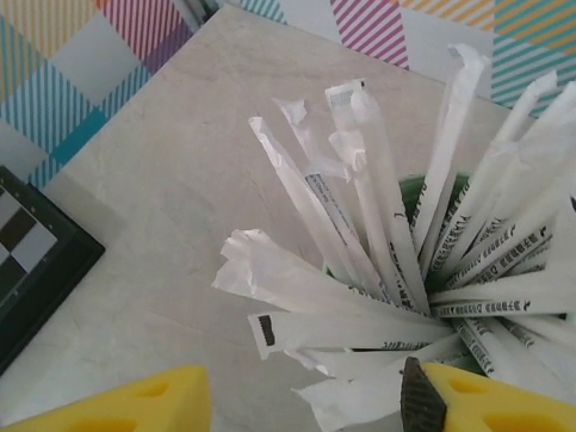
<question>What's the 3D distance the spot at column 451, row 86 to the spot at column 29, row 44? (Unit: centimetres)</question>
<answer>53.3 centimetres</answer>
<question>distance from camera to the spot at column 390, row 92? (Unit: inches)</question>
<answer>18.0 inches</answer>
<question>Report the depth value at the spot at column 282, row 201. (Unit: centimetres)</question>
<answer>44.0 centimetres</answer>
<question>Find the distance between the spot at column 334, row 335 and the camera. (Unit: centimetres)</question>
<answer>17.3 centimetres</answer>
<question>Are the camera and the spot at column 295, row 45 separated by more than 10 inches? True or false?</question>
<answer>true</answer>
